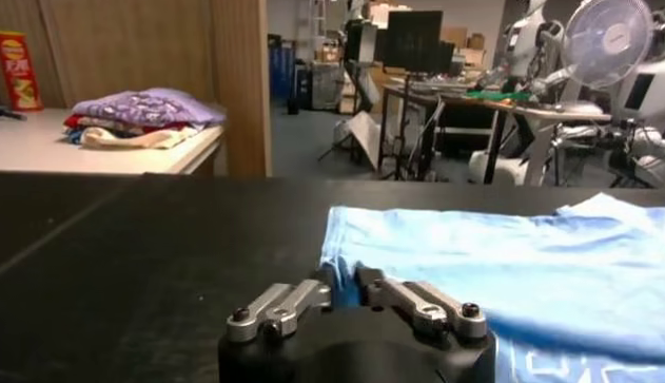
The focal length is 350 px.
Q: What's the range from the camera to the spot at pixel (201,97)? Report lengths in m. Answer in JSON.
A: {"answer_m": 1.27}
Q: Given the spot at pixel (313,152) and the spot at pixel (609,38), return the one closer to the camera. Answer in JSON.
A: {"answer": "spot at pixel (609,38)"}
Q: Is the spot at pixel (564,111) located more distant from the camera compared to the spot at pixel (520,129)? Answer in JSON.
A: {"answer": false}
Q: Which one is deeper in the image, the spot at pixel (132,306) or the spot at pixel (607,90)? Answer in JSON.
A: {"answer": "spot at pixel (607,90)"}
